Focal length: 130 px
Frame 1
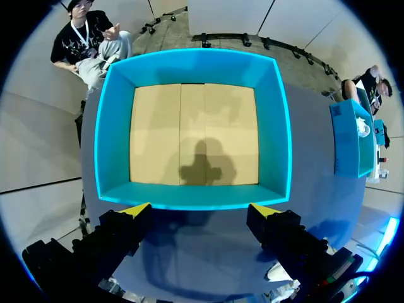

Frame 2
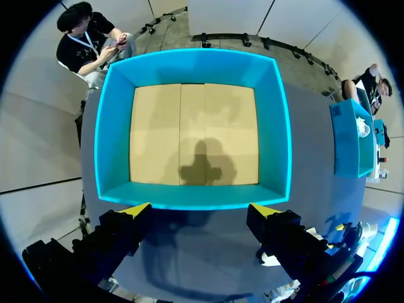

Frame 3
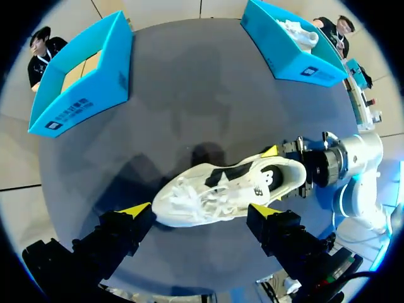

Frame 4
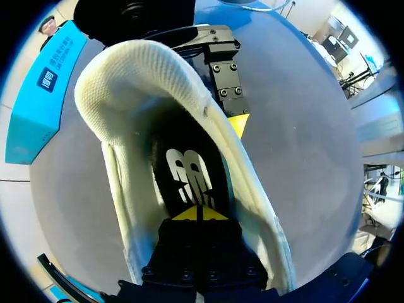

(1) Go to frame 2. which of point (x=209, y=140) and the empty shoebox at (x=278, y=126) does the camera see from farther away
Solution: Ranking point (x=209, y=140) and the empty shoebox at (x=278, y=126) by depth, the farther comes out as point (x=209, y=140).
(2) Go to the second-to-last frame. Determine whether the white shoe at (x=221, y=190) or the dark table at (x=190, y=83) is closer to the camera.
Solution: The white shoe at (x=221, y=190) and the dark table at (x=190, y=83) differ in depth, and the closer of them is the white shoe.
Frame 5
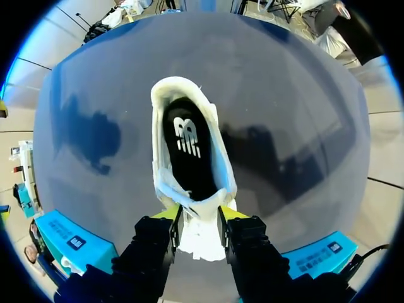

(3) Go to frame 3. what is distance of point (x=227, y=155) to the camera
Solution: Relative to the camera, point (x=227, y=155) sits at a depth of 28.6 centimeters.
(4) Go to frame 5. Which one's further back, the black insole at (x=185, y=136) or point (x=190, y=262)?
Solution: As for the black insole at (x=185, y=136) and point (x=190, y=262), the farther away is point (x=190, y=262).
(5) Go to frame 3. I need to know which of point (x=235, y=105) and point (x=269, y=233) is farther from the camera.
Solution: Looking at point (x=235, y=105) and point (x=269, y=233), the one further back is point (x=235, y=105).
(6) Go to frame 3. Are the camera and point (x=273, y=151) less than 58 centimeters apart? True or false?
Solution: True.
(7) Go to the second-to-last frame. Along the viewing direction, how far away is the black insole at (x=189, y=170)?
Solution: The distance from the camera to the black insole at (x=189, y=170) comes out to 10.8 centimeters.
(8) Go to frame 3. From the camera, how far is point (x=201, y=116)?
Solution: Measured from the camera, point (x=201, y=116) is 28.8 centimeters away.
